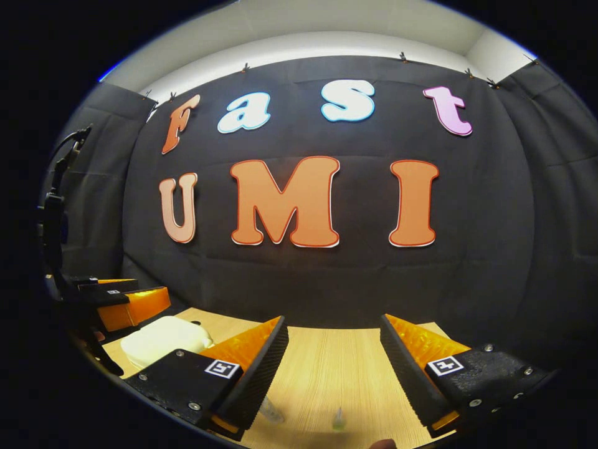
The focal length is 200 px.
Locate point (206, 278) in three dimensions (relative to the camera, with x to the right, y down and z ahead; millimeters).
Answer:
(-373, 234, 704)

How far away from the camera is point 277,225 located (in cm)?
60.3

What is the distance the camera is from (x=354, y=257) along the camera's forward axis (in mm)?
578

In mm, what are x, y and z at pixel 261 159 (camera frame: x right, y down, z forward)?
(-122, -230, 597)

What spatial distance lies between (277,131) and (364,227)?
0.441 meters

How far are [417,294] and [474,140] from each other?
67.6cm

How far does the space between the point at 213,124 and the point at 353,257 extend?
75.5 cm

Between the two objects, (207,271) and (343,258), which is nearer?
(343,258)

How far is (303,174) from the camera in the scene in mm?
572

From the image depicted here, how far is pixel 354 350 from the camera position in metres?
0.489

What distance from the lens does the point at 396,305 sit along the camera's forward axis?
57.3 centimetres

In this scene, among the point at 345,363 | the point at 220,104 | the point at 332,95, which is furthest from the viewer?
the point at 220,104

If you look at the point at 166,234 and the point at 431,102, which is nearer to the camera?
the point at 431,102

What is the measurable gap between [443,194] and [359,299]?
1.581 feet

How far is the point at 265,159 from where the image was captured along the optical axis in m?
0.595

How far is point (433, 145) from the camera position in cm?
48.8

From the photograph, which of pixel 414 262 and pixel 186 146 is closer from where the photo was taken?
pixel 414 262

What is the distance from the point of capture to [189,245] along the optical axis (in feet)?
2.276

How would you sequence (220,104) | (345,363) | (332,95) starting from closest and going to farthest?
(345,363) < (332,95) < (220,104)

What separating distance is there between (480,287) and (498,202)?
1.260 feet

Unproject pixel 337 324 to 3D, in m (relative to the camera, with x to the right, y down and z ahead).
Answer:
(0.129, 0.408, 0.625)

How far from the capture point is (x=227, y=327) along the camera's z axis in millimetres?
643

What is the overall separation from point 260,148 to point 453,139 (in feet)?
2.152
